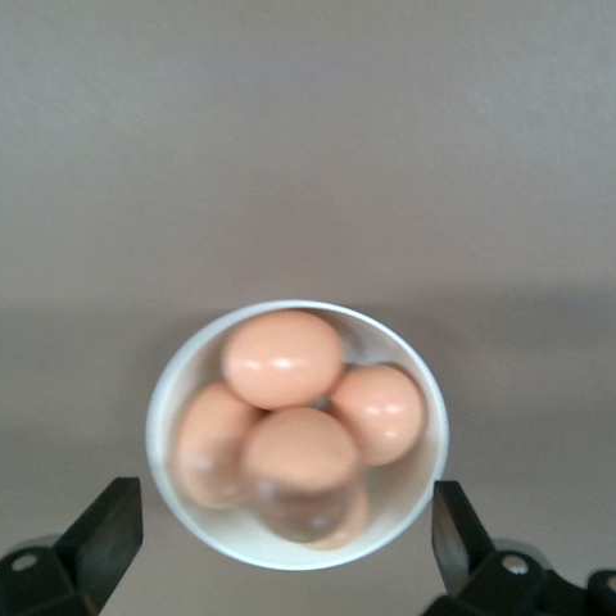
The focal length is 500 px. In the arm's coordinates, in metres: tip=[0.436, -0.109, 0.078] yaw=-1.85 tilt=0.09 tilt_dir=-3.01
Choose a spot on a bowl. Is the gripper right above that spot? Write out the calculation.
Bowl: at (399, 487)
Spot straight below the gripper: (292, 472)
Offset right in the picture ≈ 0.045 m
Offset up in the picture ≈ -0.025 m
Picture right, in the arm's axes = (cos(yaw), sin(yaw)) = (cos(-1.85), sin(-1.85)) = (-0.276, -0.961)
Picture up, in the arm's axes = (-sin(yaw), cos(yaw)) = (0.961, -0.276)
Move = offset right × picture right + offset up × picture up = 0.045 × (-0.276, -0.961) + (-0.025) × (0.961, -0.276) = (-0.036, -0.036) m
Target = tip + move = (0.436, -0.109) + (-0.036, -0.036) = (0.400, -0.145) m
Distance to move = √((-0.036)² + (-0.036)²) = 0.051 m
Lined up (within 0.02 m)? 0.051 ≥ 0.02, so no
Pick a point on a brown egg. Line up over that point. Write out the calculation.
Brown egg: at (282, 359)
Spot straight below the gripper: (292, 472)
Offset right in the picture ≈ -0.003 m
Offset up in the picture ≈ 0.035 m
Picture right, in the arm's axes = (cos(yaw), sin(yaw)) = (cos(-1.85), sin(-1.85)) = (-0.276, -0.961)
Picture up, in the arm's axes = (-sin(yaw), cos(yaw)) = (0.961, -0.276)
Move = offset right × picture right + offset up × picture up = -0.003 × (-0.276, -0.961) + 0.035 × (0.961, -0.276) = (0.034, -0.007) m
Target = tip + move = (0.436, -0.109) + (0.034, -0.007) = (0.470, -0.116) m
Distance to move = √(0.034² + (-0.007)²) = 0.035 m
Lined up before moving (within 0.02 m)? 0.035 ≥ 0.02, so no
